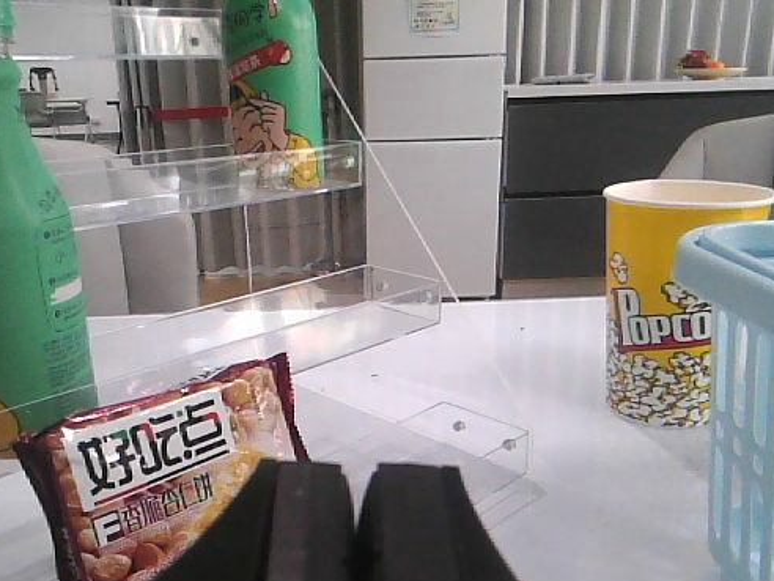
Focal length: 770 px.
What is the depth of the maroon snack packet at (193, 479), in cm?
37.6
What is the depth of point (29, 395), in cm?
35.5
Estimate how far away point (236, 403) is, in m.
0.38
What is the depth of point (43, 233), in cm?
34.3
